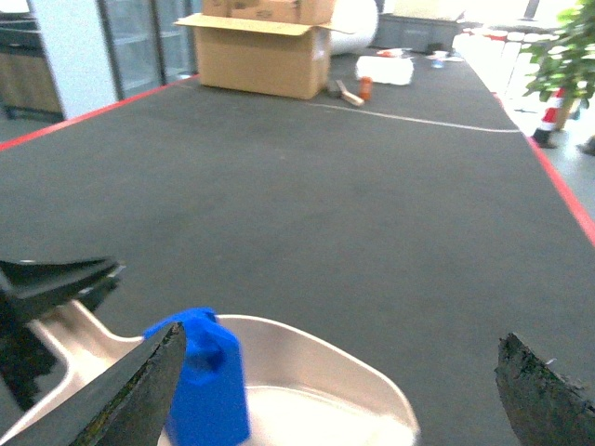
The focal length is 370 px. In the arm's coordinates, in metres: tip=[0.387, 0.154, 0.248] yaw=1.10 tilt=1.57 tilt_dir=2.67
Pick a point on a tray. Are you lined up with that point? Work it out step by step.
Tray: pixel (306, 390)
Going straight down, the gripper lands: below the image
Gap right in the image ~ -0.003 m
Gap up in the image ~ 0.098 m
Image right, in the arm's axes = (cos(yaw), sin(yaw)) = (cos(1.10), sin(1.10)) = (0.454, 0.891)
Image up, in the arm's axes = (-sin(yaw), cos(yaw)) = (-0.891, 0.454)
Move = gap right * image right + gap up * image up = -0.003 * (0.454, 0.891) + 0.098 * (-0.891, 0.454) = (-0.089, 0.042) m
Goal = tip + move = (0.387, 0.154) + (-0.089, 0.042) = (0.298, 0.196) m
Distance to move = sqrt((-0.089)**2 + 0.042**2) = 0.098 m
Lined up (within 0.02 m)? 0.098 >= 0.02, so no
